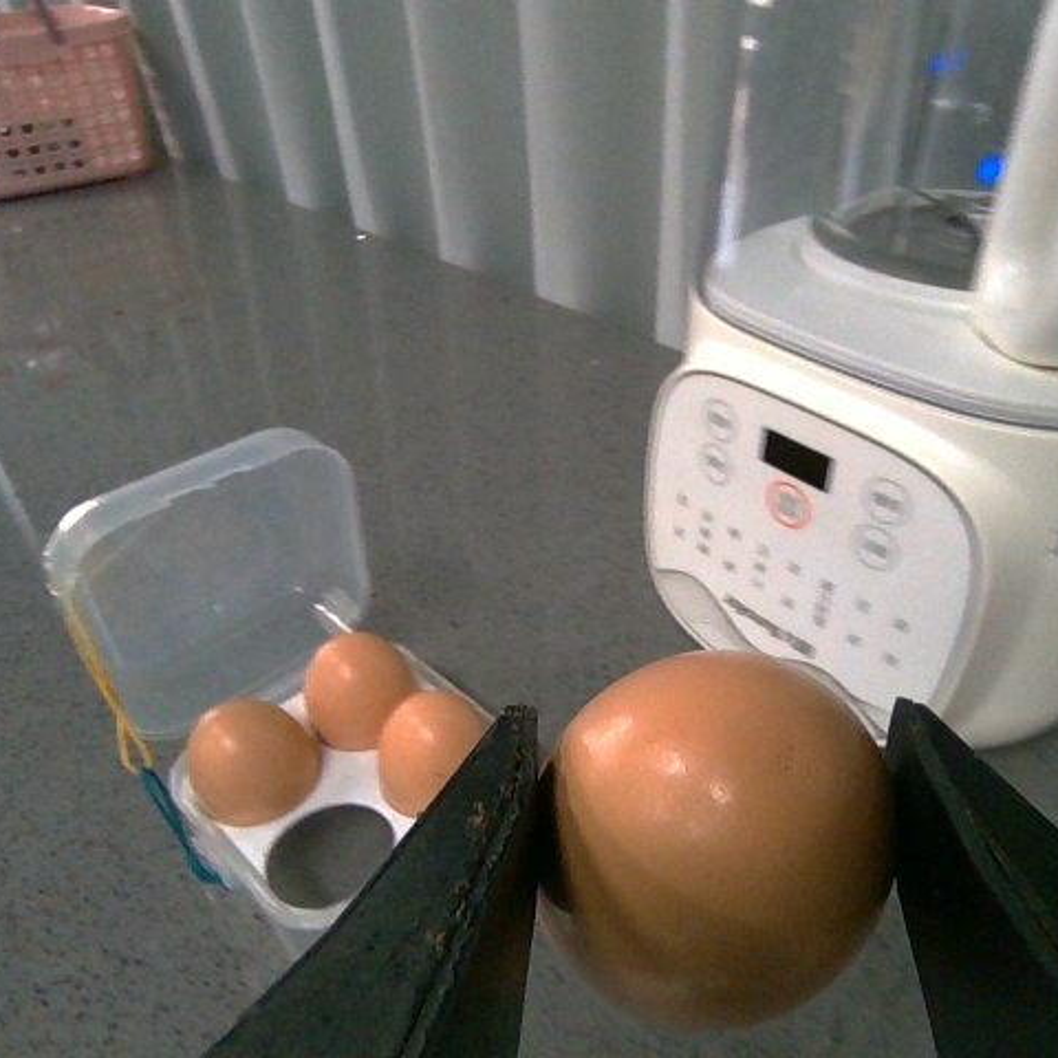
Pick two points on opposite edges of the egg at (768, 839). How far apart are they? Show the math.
True span ≈ 3.6 cm
Edge pixels: (544, 836), (892, 842)
Span in pixels = √((892 - 544)² + (842 - 836)²) = 348 px
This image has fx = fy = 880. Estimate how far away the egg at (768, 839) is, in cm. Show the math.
Distance from the camera = focal length × true span / span in pixels = 880 × 3.6 / 348 = 9.1 cm
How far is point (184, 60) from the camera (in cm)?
109.6
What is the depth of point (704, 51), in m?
0.578
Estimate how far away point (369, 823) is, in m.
0.316
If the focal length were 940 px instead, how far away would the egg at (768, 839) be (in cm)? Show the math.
Distance from the camera = focal length × true span / span in pixels = 940 × 3.6 / 348 = 9.7 cm
